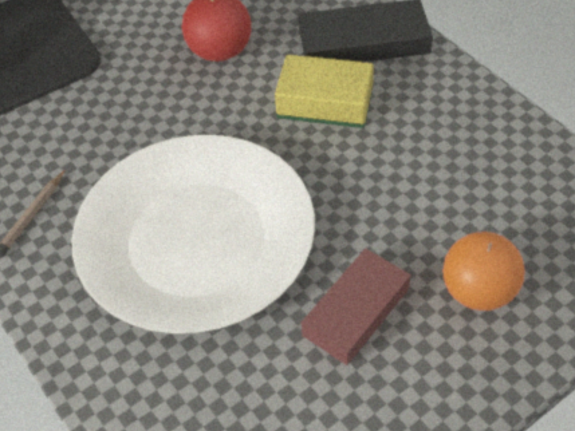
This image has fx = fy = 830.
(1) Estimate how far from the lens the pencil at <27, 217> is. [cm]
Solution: ~79.7 centimetres
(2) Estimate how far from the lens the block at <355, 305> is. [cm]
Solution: ~70.1 centimetres
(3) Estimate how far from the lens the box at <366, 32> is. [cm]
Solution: ~90.1 centimetres
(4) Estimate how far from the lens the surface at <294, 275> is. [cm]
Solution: ~72.3 centimetres
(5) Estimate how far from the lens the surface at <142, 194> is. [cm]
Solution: ~80.7 centimetres
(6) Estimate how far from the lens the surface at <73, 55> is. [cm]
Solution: ~92.9 centimetres
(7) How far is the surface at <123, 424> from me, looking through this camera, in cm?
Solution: ~67.4 centimetres
